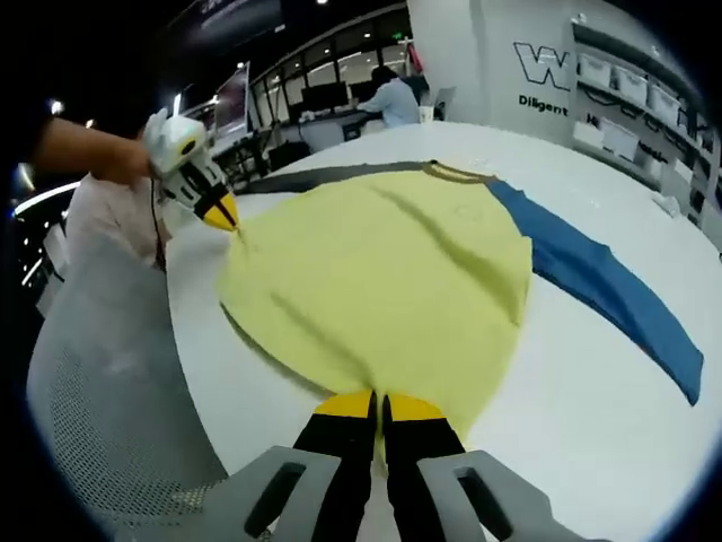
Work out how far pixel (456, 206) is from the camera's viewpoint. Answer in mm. Roughly 284mm.
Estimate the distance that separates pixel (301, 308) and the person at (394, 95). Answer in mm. Roughly 2176mm.
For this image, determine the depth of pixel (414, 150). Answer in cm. Roughly 51.4cm.
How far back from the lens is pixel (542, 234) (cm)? Roughly 22.5cm.
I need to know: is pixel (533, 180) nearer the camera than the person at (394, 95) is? Yes.
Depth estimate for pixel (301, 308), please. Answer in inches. Roughly 7.4in.
